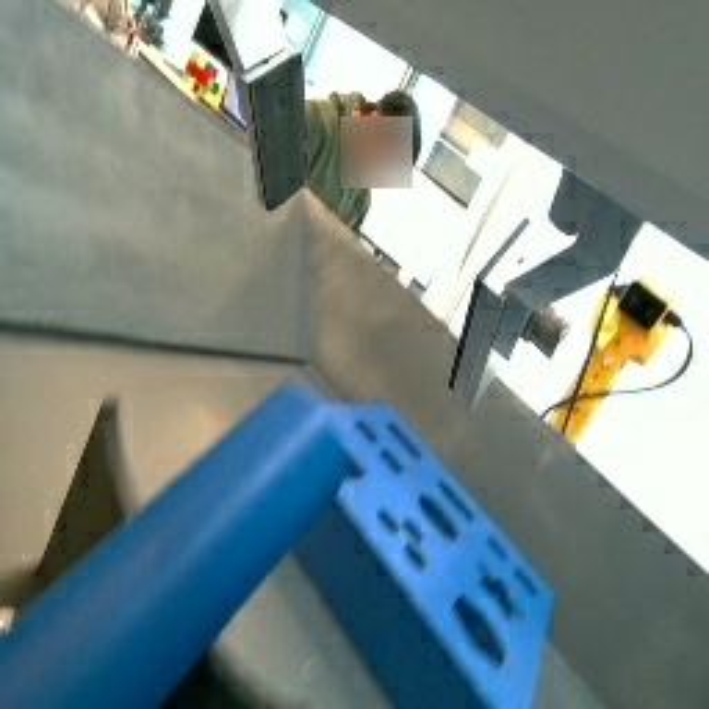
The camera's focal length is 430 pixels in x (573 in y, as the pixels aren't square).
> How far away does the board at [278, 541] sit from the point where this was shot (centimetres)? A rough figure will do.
14 cm
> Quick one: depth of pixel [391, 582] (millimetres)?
276 mm
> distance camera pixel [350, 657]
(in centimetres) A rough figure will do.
28 cm
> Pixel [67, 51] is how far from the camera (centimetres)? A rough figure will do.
35 cm
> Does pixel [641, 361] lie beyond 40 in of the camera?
No
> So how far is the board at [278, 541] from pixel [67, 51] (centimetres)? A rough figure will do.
37 cm
